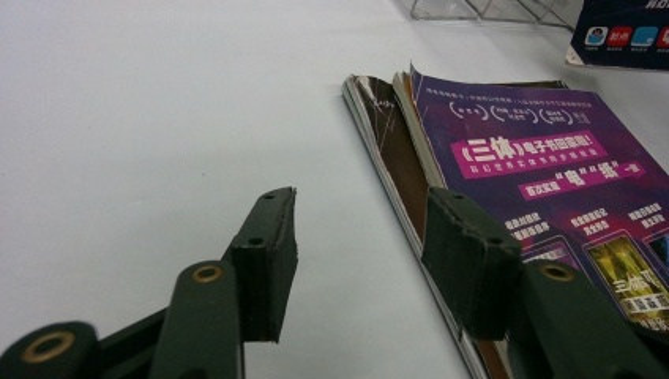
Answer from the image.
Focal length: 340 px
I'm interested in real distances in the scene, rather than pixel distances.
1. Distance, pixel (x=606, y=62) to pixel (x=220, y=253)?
The distance separating pixel (x=606, y=62) and pixel (x=220, y=253) is roughly 0.336 meters.
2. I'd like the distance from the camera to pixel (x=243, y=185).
The z-distance from the camera to pixel (x=243, y=185) is 0.168 meters.
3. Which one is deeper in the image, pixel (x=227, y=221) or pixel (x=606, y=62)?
Depth comparison of pixel (x=606, y=62) and pixel (x=227, y=221): the farther is pixel (x=606, y=62).
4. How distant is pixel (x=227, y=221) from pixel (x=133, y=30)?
A straight line from pixel (x=133, y=30) to pixel (x=227, y=221) would be 0.149 meters long.
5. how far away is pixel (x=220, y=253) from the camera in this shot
The depth of pixel (x=220, y=253) is 0.147 meters.
